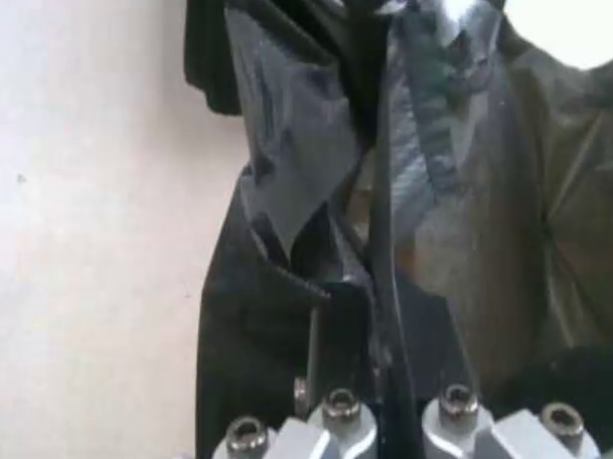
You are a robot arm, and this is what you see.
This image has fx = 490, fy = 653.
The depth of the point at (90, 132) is 40.3cm.
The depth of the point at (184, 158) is 43.8cm.
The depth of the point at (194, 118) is 42.6cm.
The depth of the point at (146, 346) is 51.2cm.
